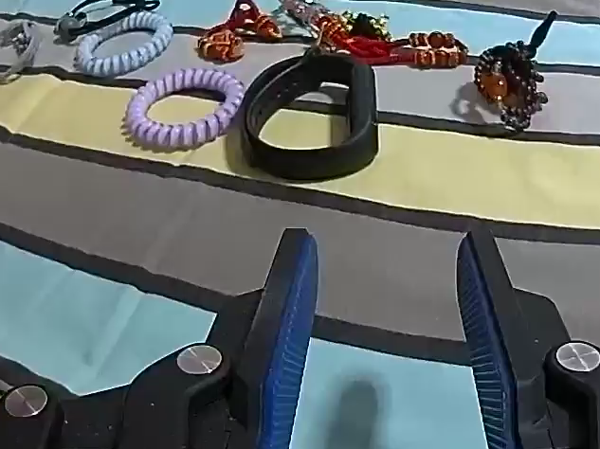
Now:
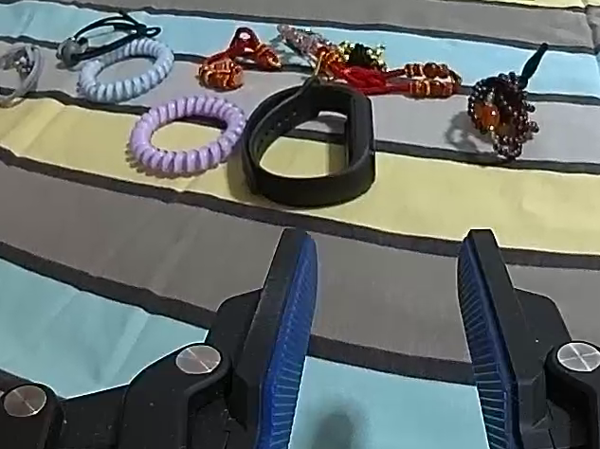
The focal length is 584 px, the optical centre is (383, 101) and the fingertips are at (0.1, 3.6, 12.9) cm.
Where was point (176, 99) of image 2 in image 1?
[174, 72]
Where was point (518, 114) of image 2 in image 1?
[526, 84]
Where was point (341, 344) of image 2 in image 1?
[344, 323]
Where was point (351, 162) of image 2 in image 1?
[353, 134]
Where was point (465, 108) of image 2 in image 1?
[472, 78]
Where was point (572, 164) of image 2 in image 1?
[583, 136]
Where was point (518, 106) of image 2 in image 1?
[526, 76]
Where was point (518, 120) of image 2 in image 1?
[527, 91]
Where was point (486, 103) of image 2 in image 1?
[493, 73]
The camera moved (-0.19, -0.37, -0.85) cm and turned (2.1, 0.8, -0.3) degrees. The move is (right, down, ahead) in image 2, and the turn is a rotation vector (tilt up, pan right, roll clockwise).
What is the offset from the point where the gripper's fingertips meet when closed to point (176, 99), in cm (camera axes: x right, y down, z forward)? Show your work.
Same point in image 1: (174, 72)
Lens distortion: small
Corrected for the turn = (174, 72) rotated by (-2.1, -0.8, 0.3) degrees = (165, 92)
Disparity in x = 165 - 176 = -11 px
Pixels from centre = 165 - 383 = -218 px
Depth = (focal length × move right - pixels from centre × move ahead) / disparity = (584 × (-0.19) - (-218) × (-0.85)) / (-11) = (-110.96 - 185.3) / (-11) = -296.26 / (-11) = 26.9 cm
Right of the camera ≈ -9.9 cm
Down from the camera ≈ -0.1 cm
From the fingertips = (right, down, depth) - fingertips = (-9.9, -0.1, 26.9) - (0.1, 3.6, 12.9) = (-10.0, -3.7, 14.0) cm
Between the fingers? no
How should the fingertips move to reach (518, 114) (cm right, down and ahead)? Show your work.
Same point in image 1: (526, 84)
Lens distortion: small
Corrected for the turn = (526, 84) rotated by (-2.1, -0.8, 0.3) degrees = (517, 106)
Disparity in y = 106 - 114 = -8 px, too small to triangulate
Depth by eye ≈ 24.9 cm
Right of the camera = (x - centre x) × depth / focal length = (518 - 383) × 24.9 / 584 = 5.8 cm
Down from the camera = (y - centre y) × depth / focal length = (114 - 101) × 24.9 / 584 = 0.6 cm
From the fingertips = (right, down, depth) - fingertips = (5.8, 0.6, 24.9) - (0.1, 3.6, 12.9) = (5.7, -3.0, 12.0) cm
Between the fingers? no
